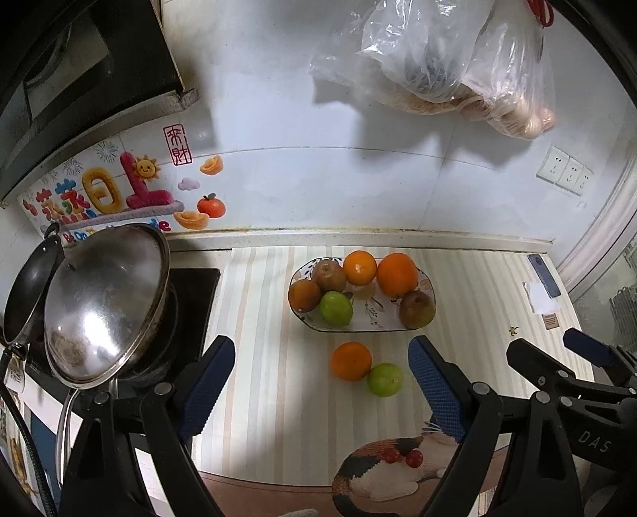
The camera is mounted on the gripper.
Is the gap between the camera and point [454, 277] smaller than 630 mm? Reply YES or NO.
YES

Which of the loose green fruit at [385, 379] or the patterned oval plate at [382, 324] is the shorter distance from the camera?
the loose green fruit

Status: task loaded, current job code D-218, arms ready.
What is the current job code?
D-218

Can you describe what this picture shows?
A robot's two black grippers reach over a striped kitchen counter with fruit on and near a plate, beside a stove with metal cookware and below hanging plastic bags.

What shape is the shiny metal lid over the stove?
It is round and domed.

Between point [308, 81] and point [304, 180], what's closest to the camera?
point [308, 81]

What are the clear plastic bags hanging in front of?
The white tiled wall

